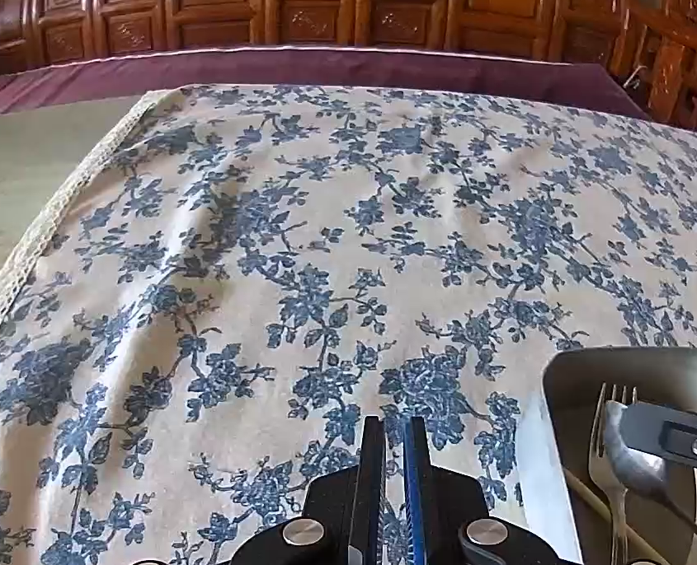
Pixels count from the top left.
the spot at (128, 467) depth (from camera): 235mm.
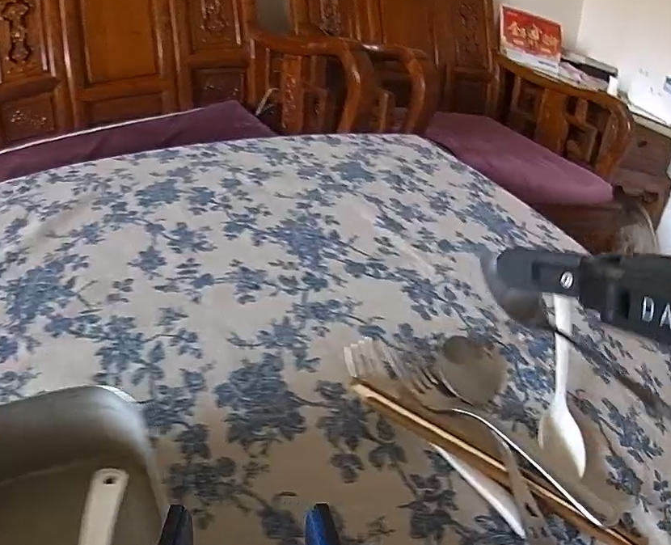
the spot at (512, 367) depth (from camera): 336mm.
